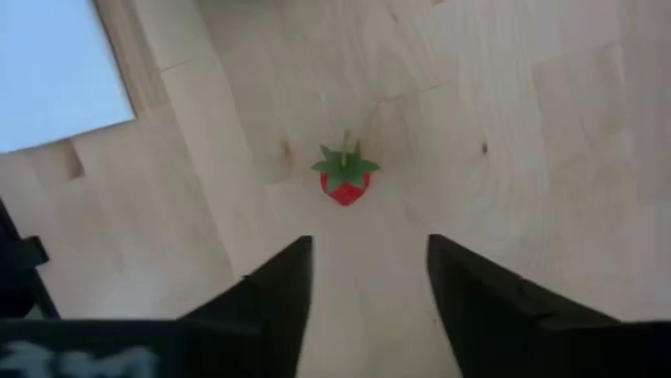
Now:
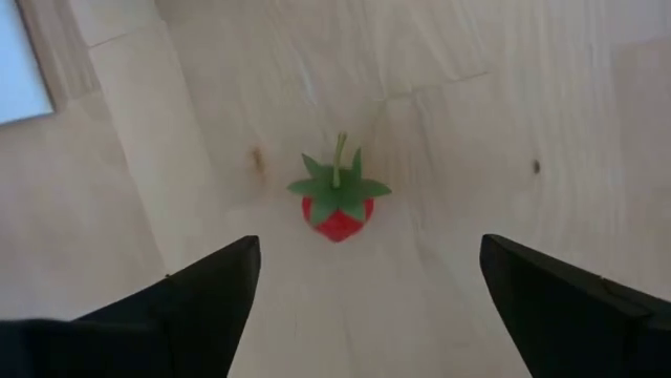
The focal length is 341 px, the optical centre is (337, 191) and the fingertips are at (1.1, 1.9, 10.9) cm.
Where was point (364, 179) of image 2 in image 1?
[362, 160]
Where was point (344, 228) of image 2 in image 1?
[350, 195]
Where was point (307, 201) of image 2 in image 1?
[324, 176]
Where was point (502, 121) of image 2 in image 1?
[459, 117]
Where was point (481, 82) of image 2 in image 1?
[444, 90]
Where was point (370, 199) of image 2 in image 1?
[367, 173]
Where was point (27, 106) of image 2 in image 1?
[118, 115]
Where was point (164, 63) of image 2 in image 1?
[216, 81]
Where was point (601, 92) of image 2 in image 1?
[527, 96]
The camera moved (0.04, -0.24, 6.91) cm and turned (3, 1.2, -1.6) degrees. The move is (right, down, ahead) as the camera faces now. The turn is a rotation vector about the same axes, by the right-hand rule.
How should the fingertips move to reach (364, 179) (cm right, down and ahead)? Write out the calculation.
Same point in image 1: (362, 160)
Lens distortion: small
Corrected for the turn = (362, 160) rotated by (-3, -1.2, 1.6) degrees = (355, 179)
Parallax in x = 355 − 364 = -9 px, too small to triangulate
Estimated depth ≈ 17.1 cm
Right of the camera = (x − centre x) × depth / focal length = (364 − 337) × 17.1 / 341 = 1.4 cm
Down from the camera = (y − centre y) × depth / focal length = (179 − 191) × 17.1 / 341 = -0.6 cm
Offset = (right, down, depth) − fingertips = (1.4, -0.6, 17.1) − (1.1, 1.9, 10.9) = (0.3, -2.5, 6.2) cm
Would closing now pinch that exact spot? no
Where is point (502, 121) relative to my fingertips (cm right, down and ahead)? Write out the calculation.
Same point in image 1: (459, 117)
Lens distortion: small
Corrected for the turn = (459, 117) rotated by (-3, -1.2, 1.6) degrees = (452, 139)
Parallax in x = 452 − 502 = -50 px
Pixels from centre = 452 − 337 = 115 px
Depth = (focal length × move right − pixels from centre × move ahead) / parallax = (341 × 0.04 − 115 × 6.91) / (-50) = (13.64 − 794.65) / (-50) = -781.01 / (-50) = 15.6 cm
Right of the camera = (x − centre x) × depth / focal length = (502 − 337) × 15.6 / 341 = 7.5 cm
Down from the camera = (y − centre y) × depth / focal length = (121 − 191) × 15.6 / 341 = -3.2 cm
Offset = (right, down, depth) − fingertips = (7.5, -3.2, 15.6) − (1.1, 1.9, 10.9) = (6.4, -5.1, 4.7) cm
Would closing now pinch that exact spot? no
